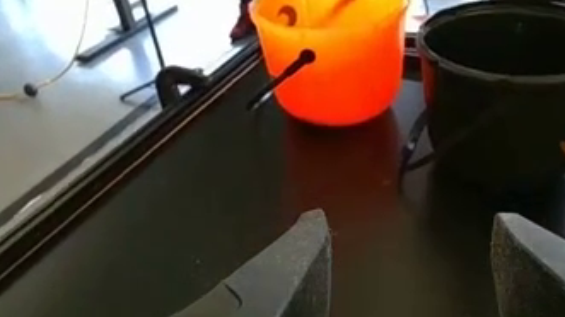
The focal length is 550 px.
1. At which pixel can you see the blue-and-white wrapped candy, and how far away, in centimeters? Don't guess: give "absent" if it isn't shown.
absent
2. distance from camera to the spot at (232, 69)?
about 76.6cm
3. Need the farther of the spot at (106, 65) and the orange bowl from the camera. Don't guess: give "absent" if it isn't shown.
the spot at (106, 65)
4. Estimate the distance between the camera and the spot at (468, 26).
about 54.2cm
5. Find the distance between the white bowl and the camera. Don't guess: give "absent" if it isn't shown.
absent
